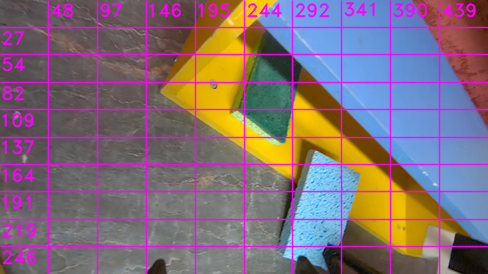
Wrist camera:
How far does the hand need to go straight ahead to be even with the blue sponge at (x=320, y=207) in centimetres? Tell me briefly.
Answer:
About 15 centimetres along the axis.
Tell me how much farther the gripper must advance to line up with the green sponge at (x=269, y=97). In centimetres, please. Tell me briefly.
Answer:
Approx. 20 centimetres.
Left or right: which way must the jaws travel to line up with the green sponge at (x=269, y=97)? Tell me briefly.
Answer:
Right!
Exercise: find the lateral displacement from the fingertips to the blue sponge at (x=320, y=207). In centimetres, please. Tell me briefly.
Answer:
Should be 11 centimetres right.
